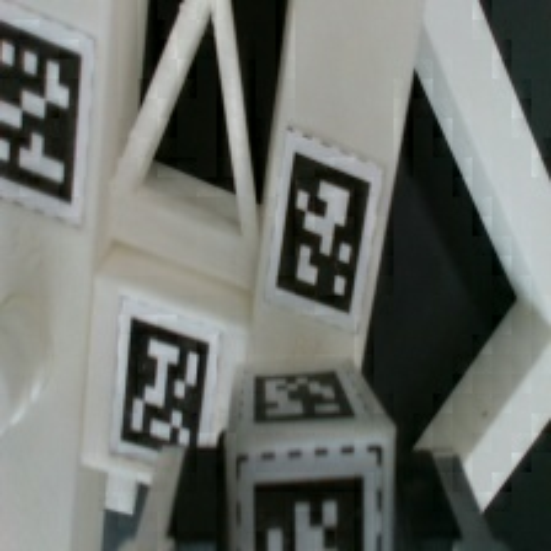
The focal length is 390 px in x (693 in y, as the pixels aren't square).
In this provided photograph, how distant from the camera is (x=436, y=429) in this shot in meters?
0.216

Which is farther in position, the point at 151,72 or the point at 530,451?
the point at 530,451

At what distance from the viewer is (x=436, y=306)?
0.689ft

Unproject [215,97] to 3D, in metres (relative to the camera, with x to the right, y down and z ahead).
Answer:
(-0.031, -0.047, 0.185)

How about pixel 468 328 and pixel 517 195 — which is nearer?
pixel 517 195

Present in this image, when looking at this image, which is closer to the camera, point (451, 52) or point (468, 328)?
point (451, 52)

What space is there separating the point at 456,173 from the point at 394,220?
0.108ft

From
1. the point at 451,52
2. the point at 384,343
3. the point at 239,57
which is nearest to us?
the point at 451,52

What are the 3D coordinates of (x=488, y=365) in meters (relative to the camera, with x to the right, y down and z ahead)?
(0.112, 0.028, 0.209)

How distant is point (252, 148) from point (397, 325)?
0.095 metres

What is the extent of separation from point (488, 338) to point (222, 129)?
156 millimetres

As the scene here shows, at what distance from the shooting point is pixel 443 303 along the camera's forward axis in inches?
8.27

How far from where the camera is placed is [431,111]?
19.3 cm

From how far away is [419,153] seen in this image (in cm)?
19.5

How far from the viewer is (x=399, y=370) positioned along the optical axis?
0.706 feet

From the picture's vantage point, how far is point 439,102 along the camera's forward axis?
0.180 meters

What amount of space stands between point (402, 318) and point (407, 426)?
0.122 ft

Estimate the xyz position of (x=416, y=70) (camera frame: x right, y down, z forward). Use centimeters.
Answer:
(6.5, -5.3, 18.4)

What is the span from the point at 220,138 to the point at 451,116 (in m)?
0.107

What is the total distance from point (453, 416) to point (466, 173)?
0.245 ft

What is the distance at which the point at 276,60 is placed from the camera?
18.4 cm

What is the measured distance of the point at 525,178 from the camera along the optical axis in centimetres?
17.2

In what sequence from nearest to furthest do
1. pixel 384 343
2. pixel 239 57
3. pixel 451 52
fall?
pixel 451 52 → pixel 239 57 → pixel 384 343
